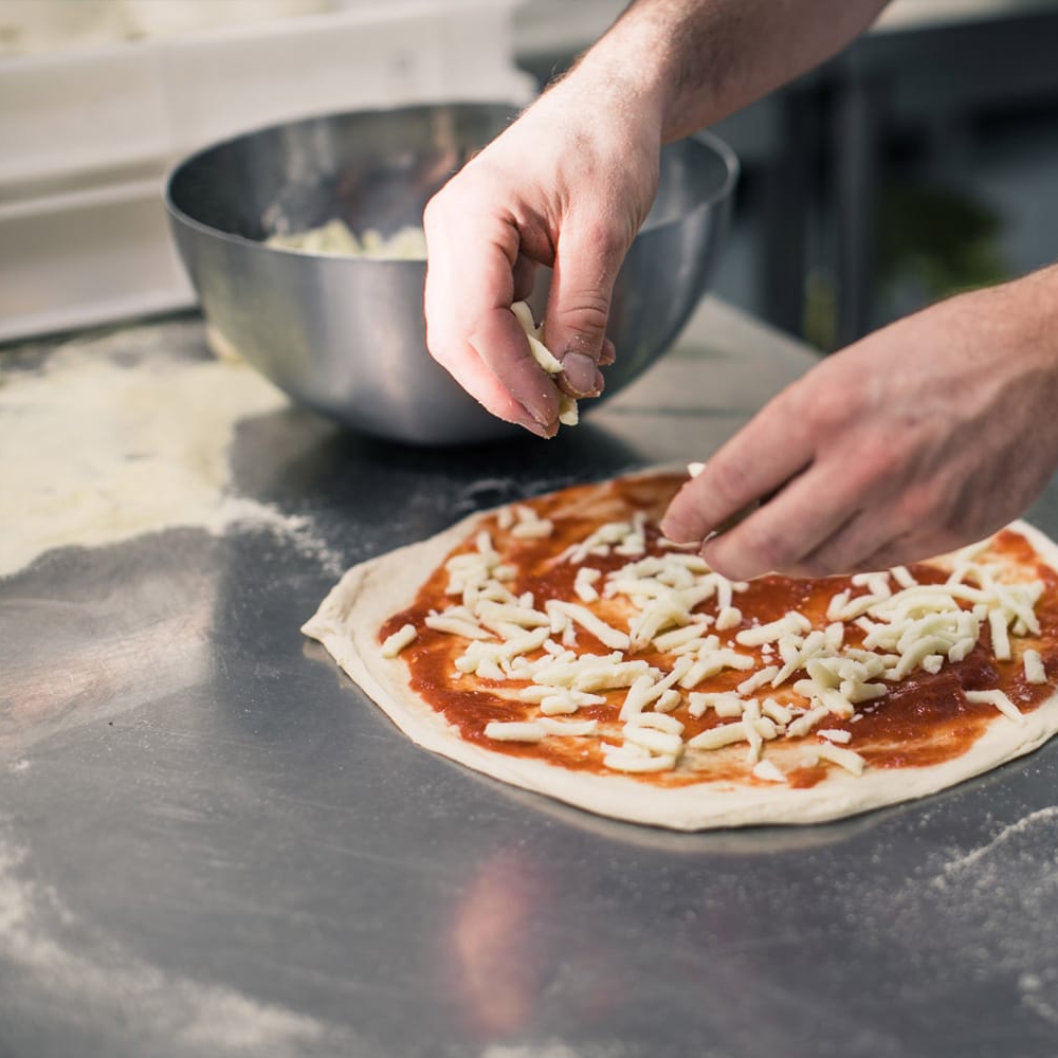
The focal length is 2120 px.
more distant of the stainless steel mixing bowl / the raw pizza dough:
the stainless steel mixing bowl
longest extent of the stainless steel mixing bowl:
0.247 m
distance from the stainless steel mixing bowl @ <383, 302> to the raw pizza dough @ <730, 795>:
0.295 m
